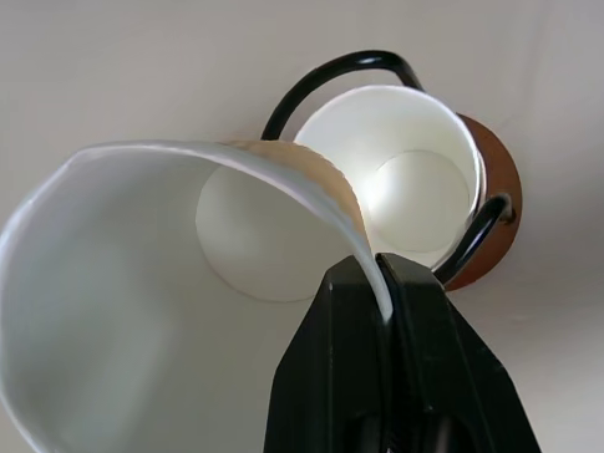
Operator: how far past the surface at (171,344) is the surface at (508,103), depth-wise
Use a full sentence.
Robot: The offset in depth of the surface at (508,103) relative to the surface at (171,344) is 13.5 cm.
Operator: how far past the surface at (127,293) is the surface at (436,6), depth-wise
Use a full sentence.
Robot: The offset in depth of the surface at (436,6) relative to the surface at (127,293) is 15.8 cm.
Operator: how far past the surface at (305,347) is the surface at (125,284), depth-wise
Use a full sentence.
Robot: The offset in depth of the surface at (125,284) relative to the surface at (305,347) is 5.1 cm.
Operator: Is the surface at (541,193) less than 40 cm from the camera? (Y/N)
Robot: Y
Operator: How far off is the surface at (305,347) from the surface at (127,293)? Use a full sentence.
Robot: Measured in 3D, the distance from the surface at (127,293) to the surface at (305,347) is 6.7 cm.
